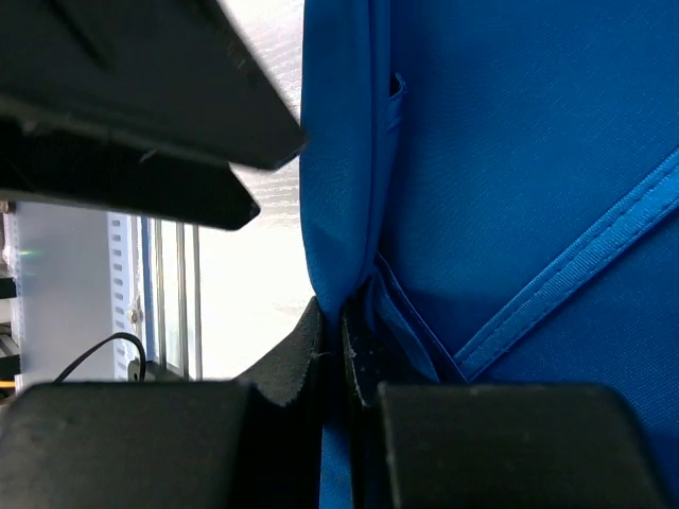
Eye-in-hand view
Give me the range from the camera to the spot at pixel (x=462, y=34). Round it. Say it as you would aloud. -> five inches
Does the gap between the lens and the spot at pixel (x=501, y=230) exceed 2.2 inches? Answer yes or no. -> yes
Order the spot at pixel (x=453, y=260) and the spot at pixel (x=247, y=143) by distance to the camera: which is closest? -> the spot at pixel (x=247, y=143)
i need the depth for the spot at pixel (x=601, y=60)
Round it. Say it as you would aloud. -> four inches
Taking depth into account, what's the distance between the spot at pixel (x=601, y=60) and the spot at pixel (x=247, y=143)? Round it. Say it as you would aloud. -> three inches
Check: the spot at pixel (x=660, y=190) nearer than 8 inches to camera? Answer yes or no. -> yes
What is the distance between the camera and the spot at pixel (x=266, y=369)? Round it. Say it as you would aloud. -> four inches
